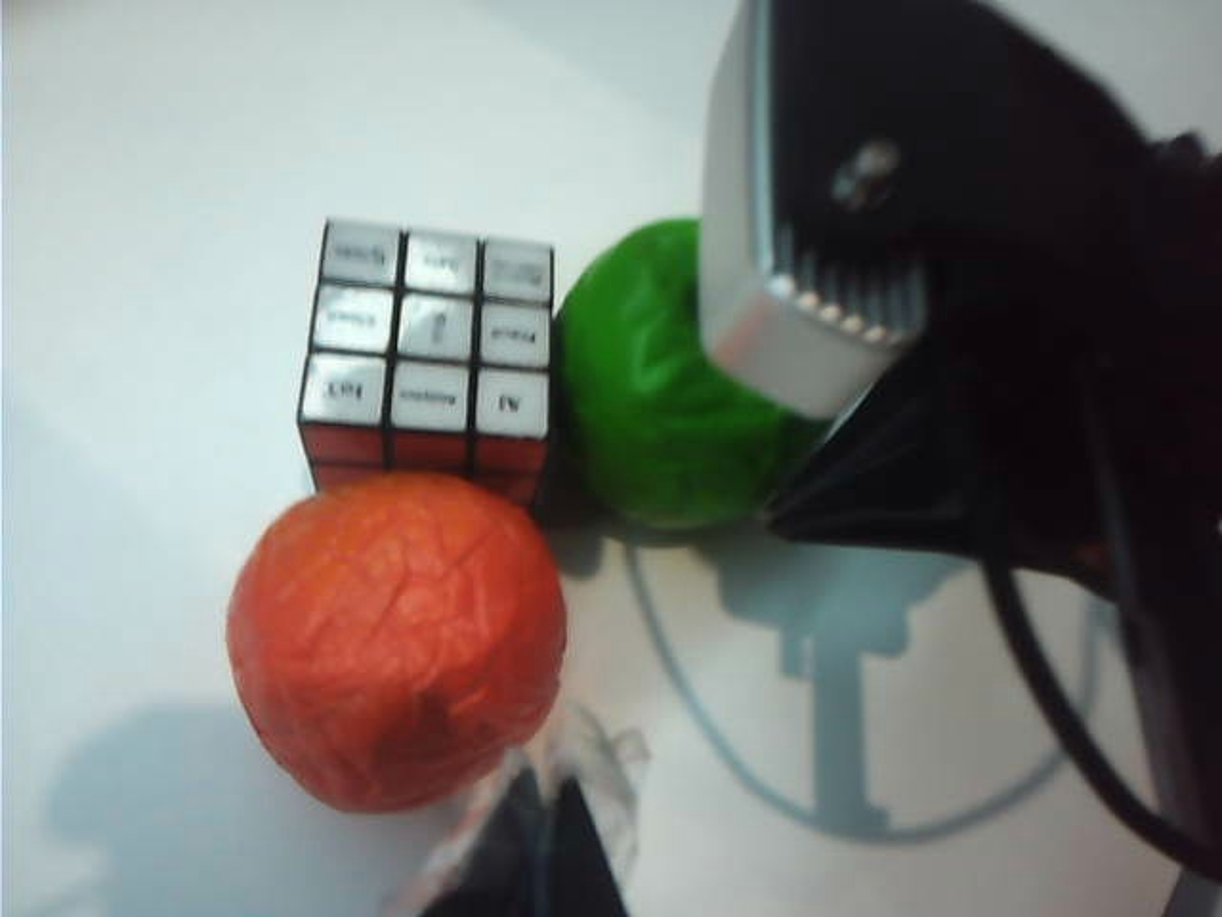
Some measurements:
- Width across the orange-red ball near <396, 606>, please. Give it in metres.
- 0.068 m
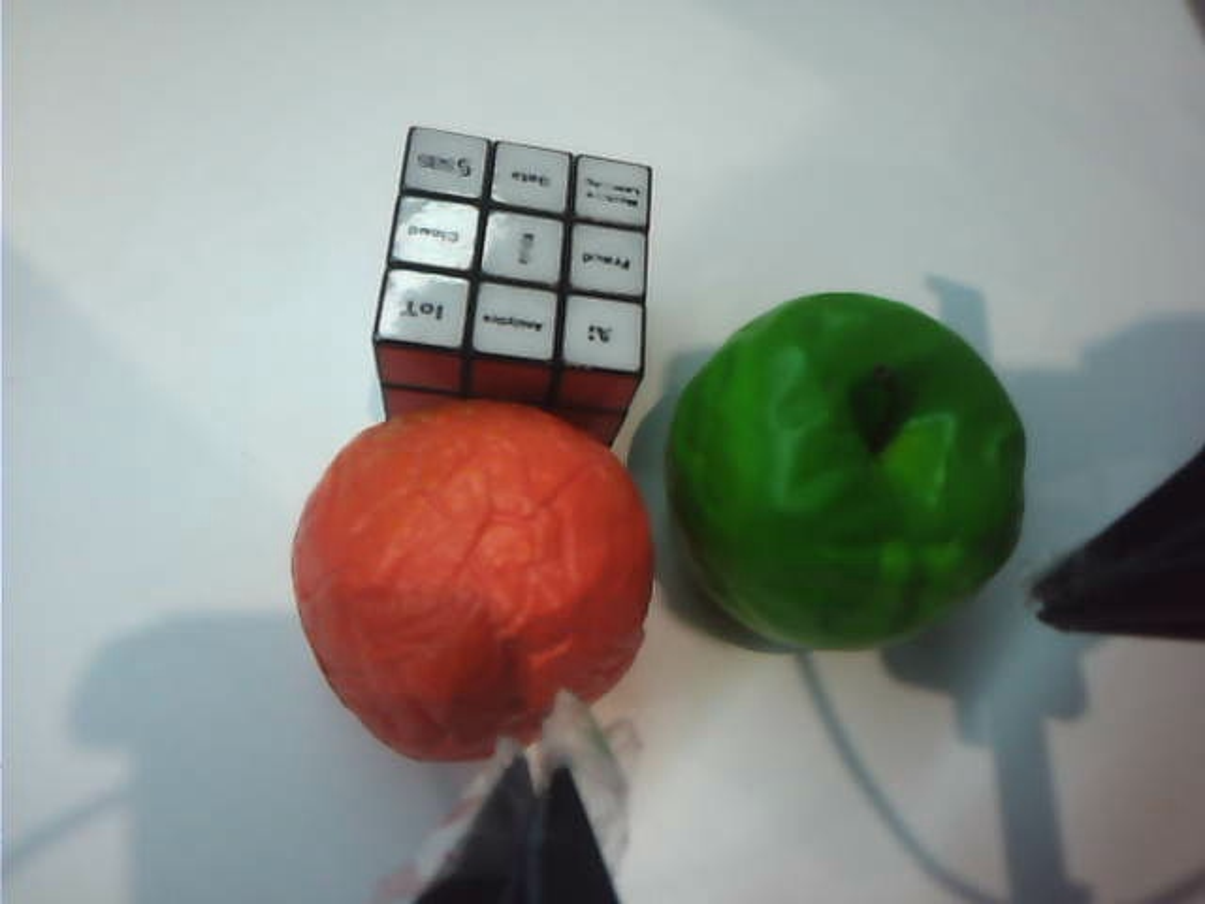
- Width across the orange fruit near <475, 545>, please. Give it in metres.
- 0.068 m
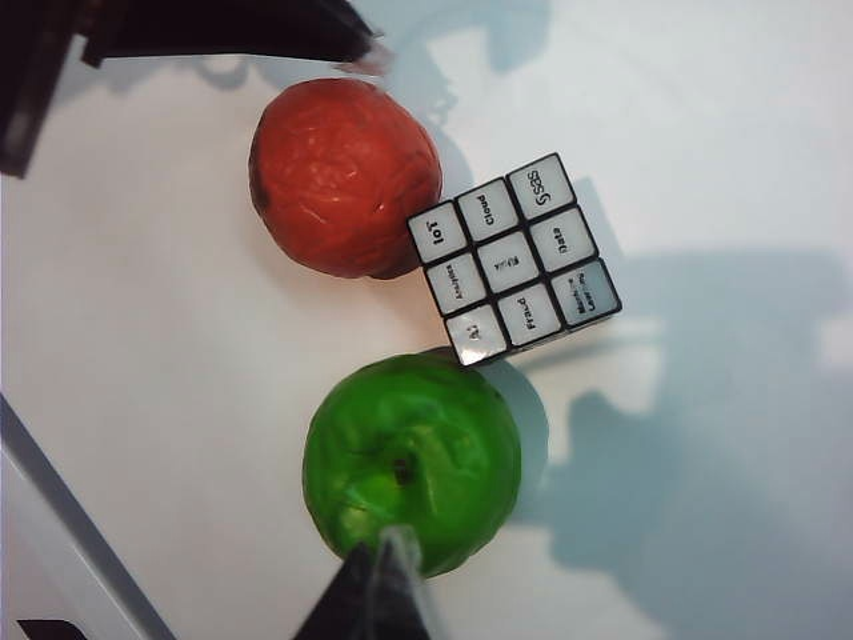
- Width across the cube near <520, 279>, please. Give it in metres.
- 0.056 m
